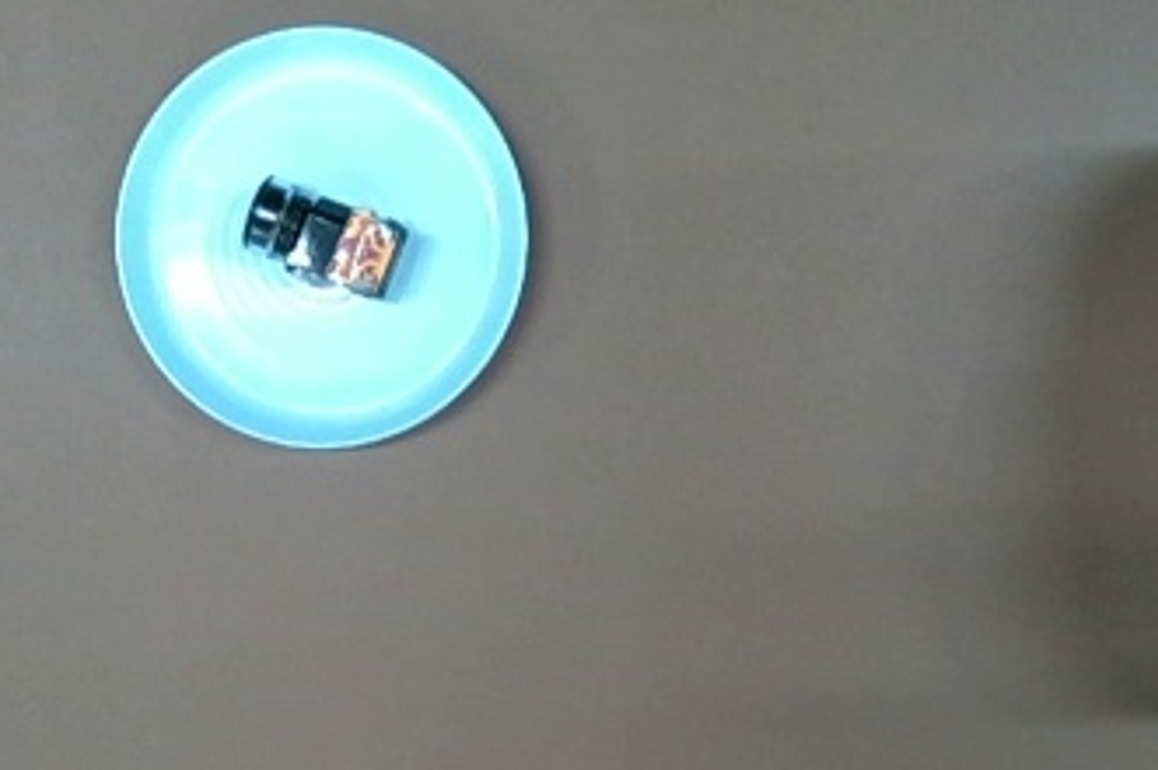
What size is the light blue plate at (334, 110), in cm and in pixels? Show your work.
Physical size ~ 18.5 cm
Edges: (321, 29), (321, 446)
Size in pixels = 446 - 29 = 417 px
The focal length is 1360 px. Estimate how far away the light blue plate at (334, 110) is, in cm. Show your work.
Distance from the camera = focal length * physical size / size in pixels = 1360 * 18.5 / 417 = 60.3 cm
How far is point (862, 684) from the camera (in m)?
0.630
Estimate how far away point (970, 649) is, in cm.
62.5
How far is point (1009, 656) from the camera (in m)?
0.624
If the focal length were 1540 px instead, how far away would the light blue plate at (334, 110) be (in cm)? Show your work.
Distance from the camera = focal length * physical size / size in pixels = 1540 * 18.5 / 417 = 68.3 cm
